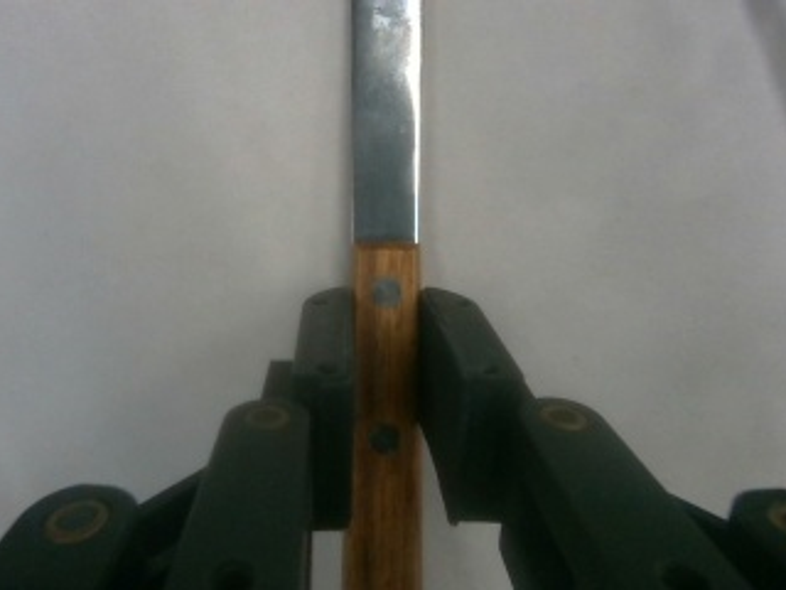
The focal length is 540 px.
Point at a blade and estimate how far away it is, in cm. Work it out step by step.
Pixel: (377, 156)
Opposite edges: (354, 121), (418, 121)
Size in the image = 418 − 354 = 64 px
Physical size ≈ 1.1 cm
Depth = focal length × physical size / size in the image = 540 × 1.1 / 64 = 9.3 cm
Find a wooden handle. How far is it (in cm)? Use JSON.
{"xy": [384, 534], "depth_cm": 8.6}
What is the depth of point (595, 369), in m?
0.117
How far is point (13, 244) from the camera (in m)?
0.111
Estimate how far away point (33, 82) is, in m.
0.110
